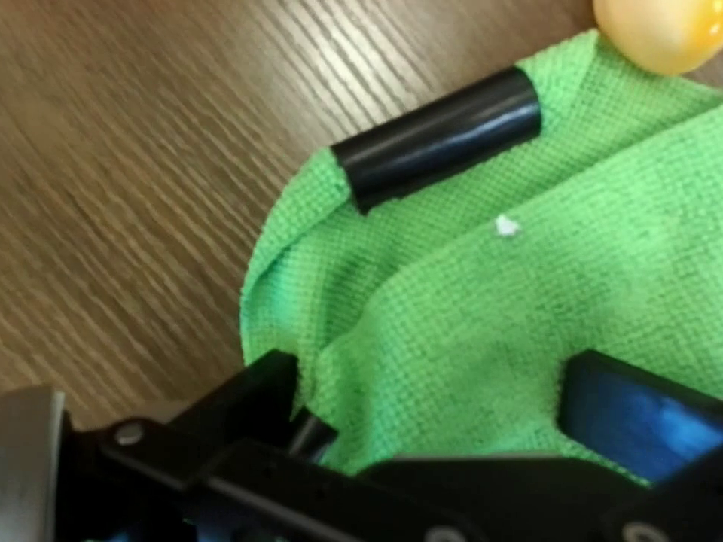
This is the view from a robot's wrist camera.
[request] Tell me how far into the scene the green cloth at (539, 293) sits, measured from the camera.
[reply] Its depth is about 146 mm.
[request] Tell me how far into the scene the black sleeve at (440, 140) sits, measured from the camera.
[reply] Its depth is about 141 mm.
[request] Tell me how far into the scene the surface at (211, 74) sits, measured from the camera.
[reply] Its depth is about 153 mm.
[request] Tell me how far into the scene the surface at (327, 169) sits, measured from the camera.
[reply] Its depth is about 140 mm.
